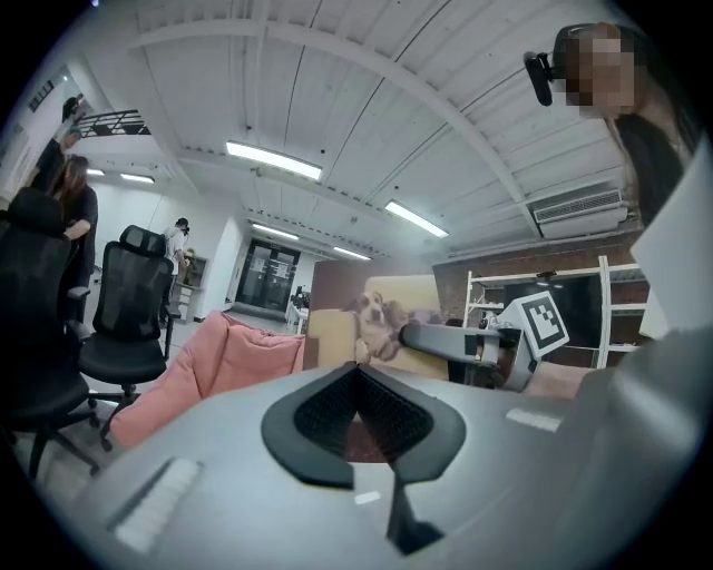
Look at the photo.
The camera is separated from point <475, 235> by 3.052 m.
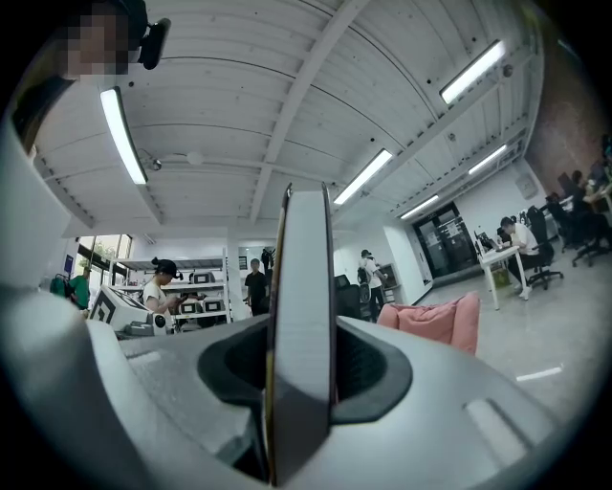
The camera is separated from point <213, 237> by 2.768 m.
